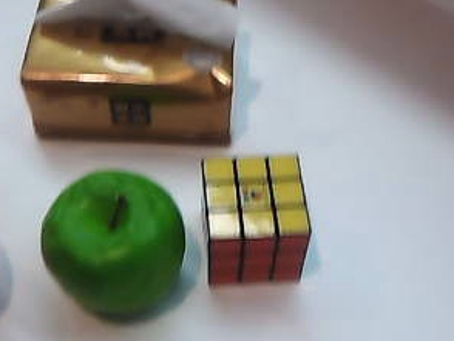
the apple at 111,229 physical width	80 millimeters
